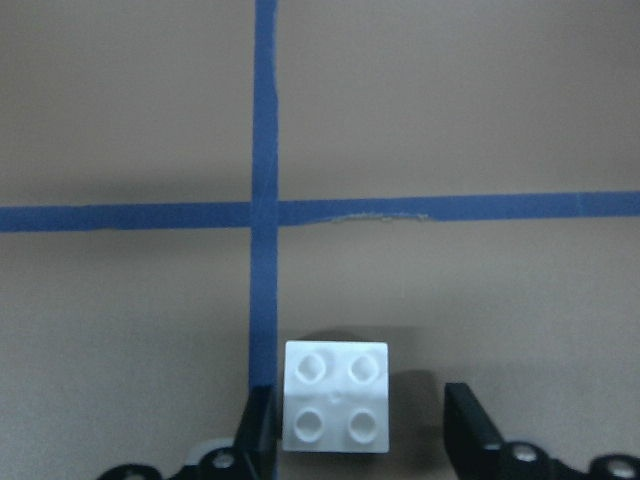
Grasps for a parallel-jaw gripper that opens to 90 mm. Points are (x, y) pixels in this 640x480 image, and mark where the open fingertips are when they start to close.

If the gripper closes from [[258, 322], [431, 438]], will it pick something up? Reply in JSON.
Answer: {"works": true}

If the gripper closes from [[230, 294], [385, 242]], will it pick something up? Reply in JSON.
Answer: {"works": false, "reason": "misses"}

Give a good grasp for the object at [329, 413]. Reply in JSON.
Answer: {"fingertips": [[252, 391], [417, 393]]}

